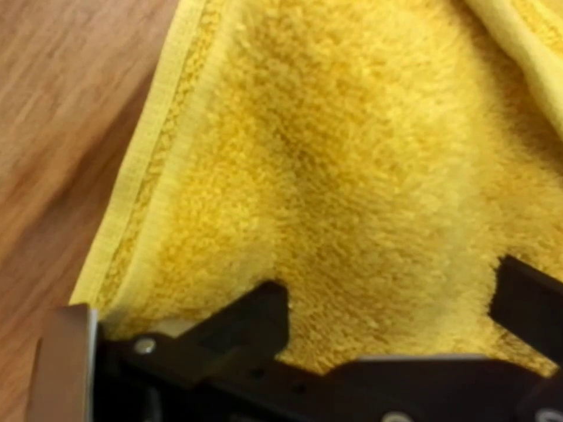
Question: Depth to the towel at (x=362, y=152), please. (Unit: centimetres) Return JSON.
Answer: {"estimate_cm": 12.0}

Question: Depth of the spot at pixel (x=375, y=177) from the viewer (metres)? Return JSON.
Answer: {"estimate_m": 0.120}

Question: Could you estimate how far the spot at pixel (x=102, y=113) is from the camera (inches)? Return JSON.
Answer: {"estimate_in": 4.7}

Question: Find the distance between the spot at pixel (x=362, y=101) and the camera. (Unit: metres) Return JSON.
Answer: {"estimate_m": 0.118}

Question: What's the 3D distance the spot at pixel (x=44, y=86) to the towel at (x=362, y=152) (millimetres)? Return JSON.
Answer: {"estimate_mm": 86}

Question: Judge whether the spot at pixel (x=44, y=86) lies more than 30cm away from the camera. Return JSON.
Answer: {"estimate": false}

